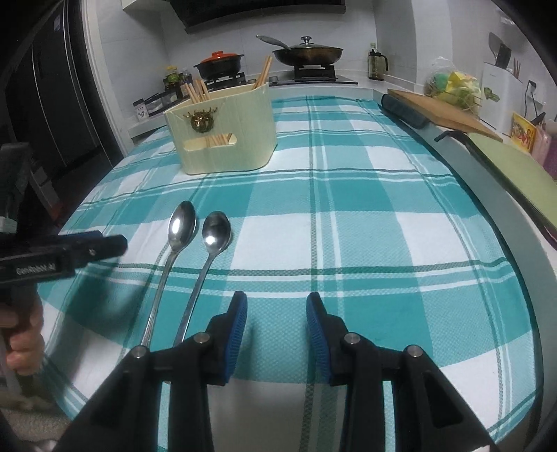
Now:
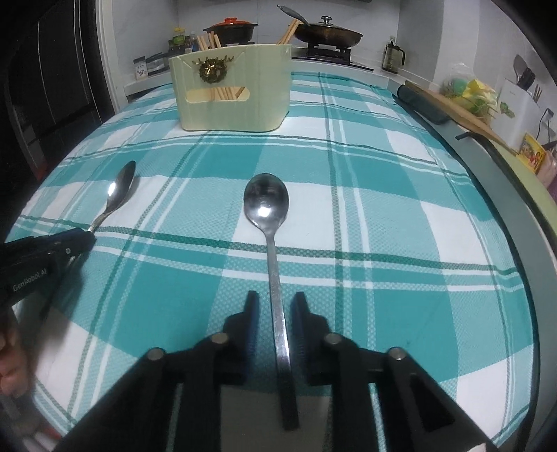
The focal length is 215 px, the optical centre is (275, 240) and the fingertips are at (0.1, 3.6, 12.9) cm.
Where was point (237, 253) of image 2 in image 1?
[234, 278]
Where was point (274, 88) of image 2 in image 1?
[256, 130]
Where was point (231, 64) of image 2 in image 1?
[216, 114]
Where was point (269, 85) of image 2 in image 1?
[251, 129]
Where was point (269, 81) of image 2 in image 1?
[251, 126]
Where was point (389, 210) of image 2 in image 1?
[362, 227]
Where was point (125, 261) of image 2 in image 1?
[149, 290]
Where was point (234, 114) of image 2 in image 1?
[227, 157]
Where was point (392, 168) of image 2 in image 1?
[370, 185]
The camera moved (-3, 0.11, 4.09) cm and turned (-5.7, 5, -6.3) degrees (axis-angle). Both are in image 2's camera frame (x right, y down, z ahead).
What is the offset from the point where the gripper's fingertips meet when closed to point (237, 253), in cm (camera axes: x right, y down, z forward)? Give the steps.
Same point in image 1: (234, 278)
Lens distortion: small
Corrected for the turn = (234, 278) rotated by (5.7, -5, 6.3) degrees = (212, 251)
Parallax in x = 212 - 237 = -25 px
Pixels from centre = 212 - 275 = -63 px
Depth = (focal length * move right - pixels from centre * move ahead) / parallax = (215 * (-3) - (-63) * 4.09) / (-25) = (-645 - (-257.67)) / (-25) = -387.33 / (-25) = 15.5 cm
Right of the camera = (x - centre x) * depth / focal length = (237 - 275) * 15.5 / 215 = -2.7 cm
Down from the camera = (y - centre y) * depth / focal length = (253 - 240) * 15.5 / 215 = 0.9 cm
From the fingertips = (right, down, depth) - fingertips = (-2.7, 0.9, 15.5) - (0.1, 3.6, 12.9) = (-2.8, -2.7, 2.6) cm
Would closing now pinch that exact spot? no
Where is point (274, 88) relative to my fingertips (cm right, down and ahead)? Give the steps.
Same point in image 1: (256, 130)
Lens distortion: significant, but it mostly cancels in the depth
Corrected for the turn = (256, 130) rotated by (5.7, -5, 6.3) degrees = (250, 98)
Parallax in x = 250 - 274 = -24 px
Pixels from centre = 250 - 275 = -25 px
Depth = (focal length * move right - pixels from centre * move ahead) / parallax = (215 * (-3) - (-25) * 4.09) / (-24) = (-645 - (-102.25)) / (-24) = -542.75 / (-24) = 22.6 cm
Right of the camera ~ -0.1 cm
Down from the camera ~ -19.7 cm
From the fingertips = (right, down, depth) - fingertips = (-0.1, -19.7, 22.6) - (0.1, 3.6, 12.9) = (-0.2, -23.3, 9.7) cm
Would closing now pinch that exact spot? no
